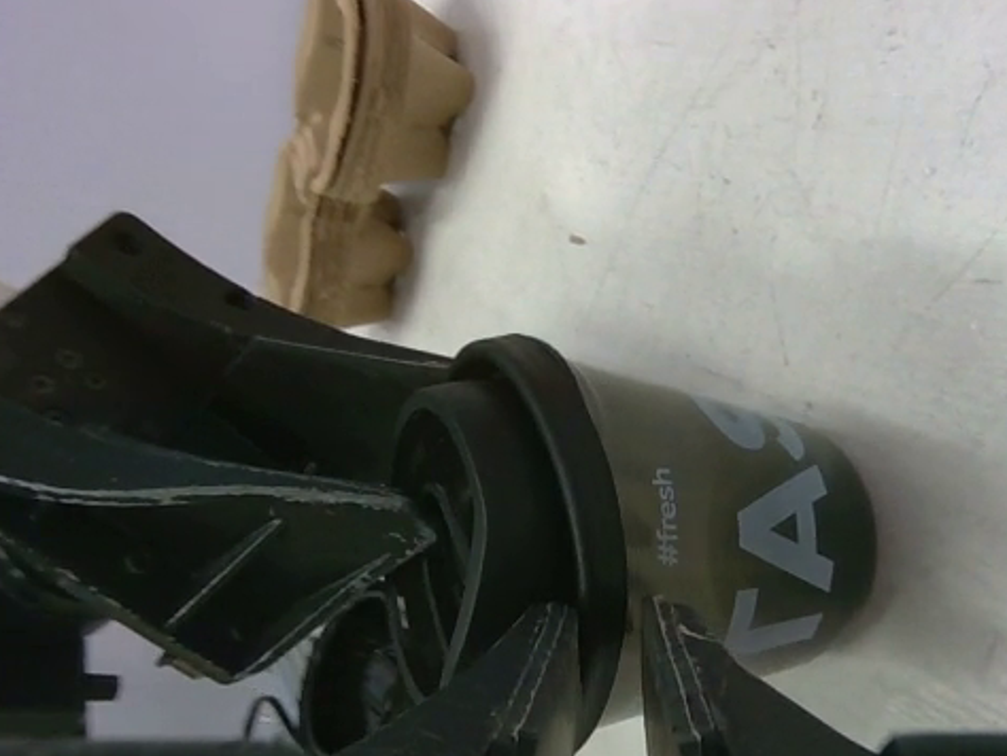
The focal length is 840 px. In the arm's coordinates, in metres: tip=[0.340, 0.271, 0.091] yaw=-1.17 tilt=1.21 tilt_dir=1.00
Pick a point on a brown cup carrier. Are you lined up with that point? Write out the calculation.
Brown cup carrier: at (385, 88)
Going straight down, the gripper lands at: (612, 587)
Offset right in the picture ~ -0.244 m
Offset up in the picture ~ 0.202 m
Picture right, in the arm's axes = (cos(yaw), sin(yaw)) = (cos(-1.17), sin(-1.17)) = (0.390, -0.921)
Picture up, in the arm's axes = (-sin(yaw), cos(yaw)) = (0.921, 0.390)
Move = offset right * picture right + offset up * picture up = -0.244 * (0.390, -0.921) + 0.202 * (0.921, 0.390) = (0.091, 0.304) m
Goal = tip + move = (0.340, 0.271) + (0.091, 0.304) = (0.431, 0.575) m
Length of the move = sqrt(0.091**2 + 0.304**2) = 0.317 m
Lined up (within 0.02 m)? 0.317 >= 0.02, so no
